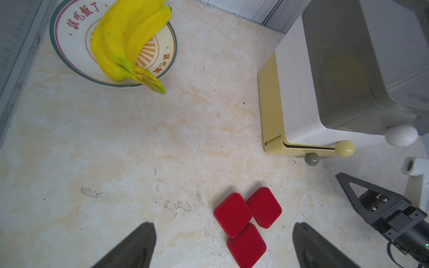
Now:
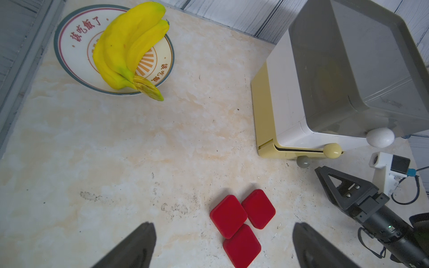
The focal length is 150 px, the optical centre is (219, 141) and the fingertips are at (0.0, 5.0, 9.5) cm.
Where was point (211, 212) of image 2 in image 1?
[215, 210]
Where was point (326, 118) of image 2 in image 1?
[342, 114]
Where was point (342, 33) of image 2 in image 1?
[365, 18]
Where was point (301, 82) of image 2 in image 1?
[314, 74]
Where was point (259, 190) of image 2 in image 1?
[265, 188]
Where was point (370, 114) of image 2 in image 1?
[392, 109]
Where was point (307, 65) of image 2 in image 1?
[322, 55]
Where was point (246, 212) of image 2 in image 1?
[252, 210]
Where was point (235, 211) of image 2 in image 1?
[239, 209]
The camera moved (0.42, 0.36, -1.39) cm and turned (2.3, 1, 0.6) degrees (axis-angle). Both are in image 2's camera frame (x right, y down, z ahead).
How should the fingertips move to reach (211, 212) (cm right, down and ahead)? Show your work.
Match in image 1: (215, 210)
Lens distortion: small
Without the rotation = (215, 210) rotated by (-2.3, -1, -0.6) degrees = (213, 218)
Parallax in y = 218 - 212 = 6 px, too small to triangulate
Depth ≈ 27.5 cm
Right of the camera ≈ -1.5 cm
Down from the camera ≈ 12.1 cm
Offset = (right, down, depth) - fingertips = (-1.5, 12.1, 27.5) - (0.0, 5.0, 9.5) = (-1.5, 7.1, 18.0) cm
Between the fingers? no
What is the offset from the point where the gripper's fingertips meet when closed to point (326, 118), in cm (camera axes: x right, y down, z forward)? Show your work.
Match in image 1: (342, 114)
Lens distortion: small
Without the rotation = (342, 114) rotated by (-2.3, -1, -0.6) degrees = (337, 119)
Parallax in x = 337 - 326 = 11 px
Pixels from centre = 337 - 219 = 118 px
Depth = (focal length × move right - pixels from centre × move ahead) / parallax = (150 × 0.42 - 118 × (-1.39)) / 11 = (63 - (-164.02)) / 11 = 227.02 / 11 = 20.6 cm
Right of the camera ≈ 14.6 cm
Down from the camera ≈ -3.0 cm
Offset = (right, down, depth) - fingertips = (14.6, -3.0, 20.6) - (0.0, 5.0, 9.5) = (14.6, -8.0, 11.1) cm
Between the fingers? no
